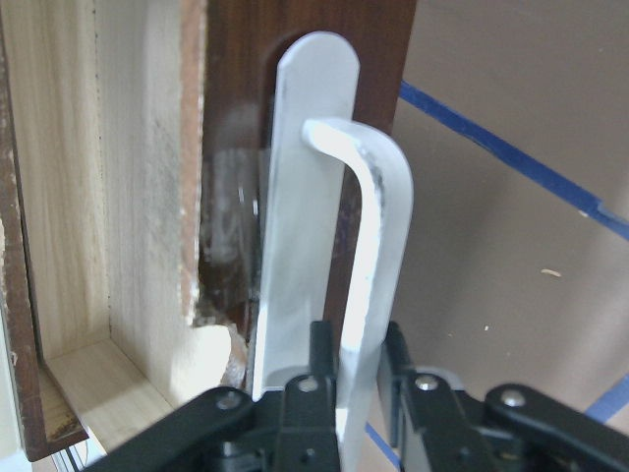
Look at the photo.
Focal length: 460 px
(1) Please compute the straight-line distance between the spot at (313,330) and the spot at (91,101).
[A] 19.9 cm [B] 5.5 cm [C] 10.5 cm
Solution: A
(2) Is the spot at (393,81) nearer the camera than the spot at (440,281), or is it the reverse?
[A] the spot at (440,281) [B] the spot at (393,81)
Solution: B
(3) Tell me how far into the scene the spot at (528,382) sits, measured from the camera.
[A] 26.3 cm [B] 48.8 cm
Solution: A
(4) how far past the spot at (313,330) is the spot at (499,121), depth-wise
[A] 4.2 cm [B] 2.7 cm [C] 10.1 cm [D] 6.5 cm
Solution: C
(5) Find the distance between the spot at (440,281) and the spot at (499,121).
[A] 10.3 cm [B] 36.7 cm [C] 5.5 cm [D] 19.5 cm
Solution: A
